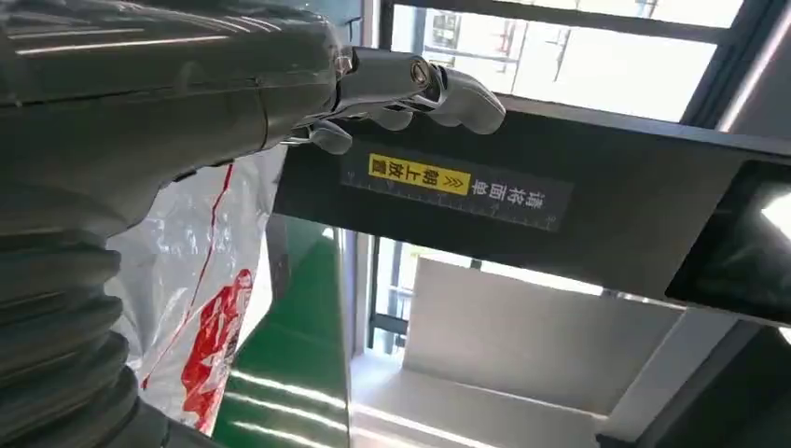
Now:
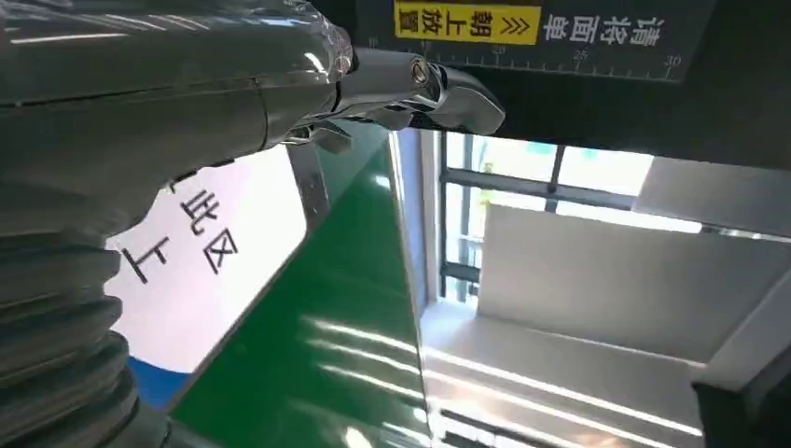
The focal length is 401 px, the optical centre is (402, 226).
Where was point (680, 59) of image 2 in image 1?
[555, 217]
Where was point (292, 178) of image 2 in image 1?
[267, 259]
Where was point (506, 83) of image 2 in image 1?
[445, 216]
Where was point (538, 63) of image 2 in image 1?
[468, 207]
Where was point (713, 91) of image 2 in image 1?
[574, 239]
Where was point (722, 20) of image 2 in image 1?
[576, 200]
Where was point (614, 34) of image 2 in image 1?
[516, 197]
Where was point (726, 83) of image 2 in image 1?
[580, 235]
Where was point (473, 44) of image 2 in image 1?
[423, 188]
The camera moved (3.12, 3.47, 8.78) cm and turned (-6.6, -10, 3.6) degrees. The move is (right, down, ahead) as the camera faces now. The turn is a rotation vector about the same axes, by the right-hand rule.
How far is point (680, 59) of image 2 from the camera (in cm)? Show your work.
In image 1: (555, 217)
Lens distortion: small
Without the rotation = (555, 217) rotated by (6.6, 10, -3.6) degrees = (642, 155)
Disparity in y = 155 - 59 = 96 px
Pixels from centre = 155 - 226 = -71 px
Depth = (focal length * move down - pixels from centre * move ahead) / disparity = (401 * 3.47 - (-71) * 8.78) / 96 = (1391.47 - (-623.38)) / 96 = 2014.85 / 96 = 21.0 cm
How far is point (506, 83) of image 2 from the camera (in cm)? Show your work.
In image 1: (445, 216)
Lens distortion: small
Without the rotation = (445, 216) rotated by (6.6, 10, -3.6) degrees = (517, 163)
Disparity in y = 163 - 83 = 80 px
Pixels from centre = 163 - 226 = -63 px
Depth = (focal length * move down - pixels from centre * move ahead) / disparity = (401 * 3.47 - (-63) * 8.78) / 80 = (1391.47 - (-553.14)) / 80 = 1944.61 / 80 = 24.3 cm
